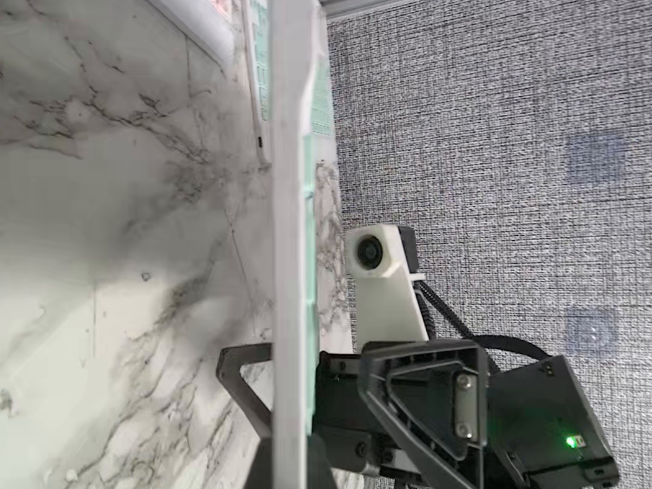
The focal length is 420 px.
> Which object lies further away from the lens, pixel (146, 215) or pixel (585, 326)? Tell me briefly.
Farther: pixel (585, 326)
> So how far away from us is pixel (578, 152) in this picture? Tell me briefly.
625 mm from the camera.
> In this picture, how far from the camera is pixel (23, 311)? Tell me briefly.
147 mm or so.
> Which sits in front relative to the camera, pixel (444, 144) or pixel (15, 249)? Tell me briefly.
Pixel (15, 249), by the look of it.
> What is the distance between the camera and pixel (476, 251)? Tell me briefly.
677 mm.
